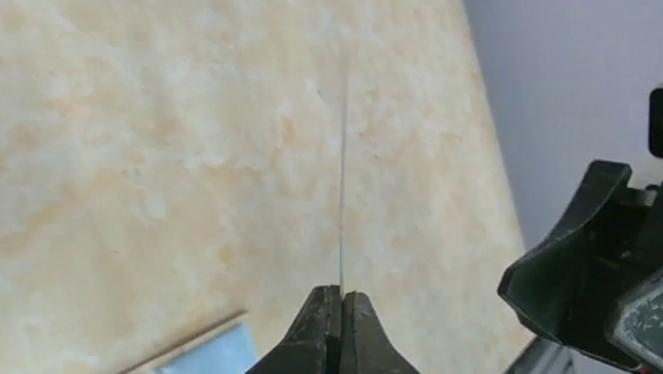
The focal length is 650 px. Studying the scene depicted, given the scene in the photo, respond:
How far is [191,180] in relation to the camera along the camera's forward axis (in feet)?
1.199

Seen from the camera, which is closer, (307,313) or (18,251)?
(307,313)

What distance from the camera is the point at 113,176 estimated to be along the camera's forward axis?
322 mm

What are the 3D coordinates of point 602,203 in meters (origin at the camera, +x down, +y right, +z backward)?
(0.009, 0.135, -0.322)

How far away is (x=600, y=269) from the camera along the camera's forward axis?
31.9 centimetres

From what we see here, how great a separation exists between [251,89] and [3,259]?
204mm

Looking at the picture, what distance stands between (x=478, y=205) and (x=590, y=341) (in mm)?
403

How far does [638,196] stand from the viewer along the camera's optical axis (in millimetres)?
331

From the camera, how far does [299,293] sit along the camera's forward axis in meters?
0.422

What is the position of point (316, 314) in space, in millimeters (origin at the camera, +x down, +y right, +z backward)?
(24, -3, -122)

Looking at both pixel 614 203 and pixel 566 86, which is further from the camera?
pixel 566 86

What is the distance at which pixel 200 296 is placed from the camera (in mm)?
351

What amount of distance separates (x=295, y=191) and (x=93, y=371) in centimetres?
19.1

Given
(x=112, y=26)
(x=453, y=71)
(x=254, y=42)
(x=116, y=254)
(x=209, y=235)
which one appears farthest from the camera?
(x=453, y=71)

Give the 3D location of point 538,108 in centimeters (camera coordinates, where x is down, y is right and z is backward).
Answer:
(-9.9, 26.5, -83.2)

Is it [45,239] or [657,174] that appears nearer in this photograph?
[45,239]

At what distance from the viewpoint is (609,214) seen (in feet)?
1.068

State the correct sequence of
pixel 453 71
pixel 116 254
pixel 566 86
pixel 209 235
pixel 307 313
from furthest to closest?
pixel 566 86, pixel 453 71, pixel 209 235, pixel 116 254, pixel 307 313

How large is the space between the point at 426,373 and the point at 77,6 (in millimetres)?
382

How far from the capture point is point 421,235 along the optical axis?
0.582 m

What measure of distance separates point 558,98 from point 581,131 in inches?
1.97

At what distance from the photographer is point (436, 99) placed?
26.71 inches

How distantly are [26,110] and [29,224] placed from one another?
0.170ft
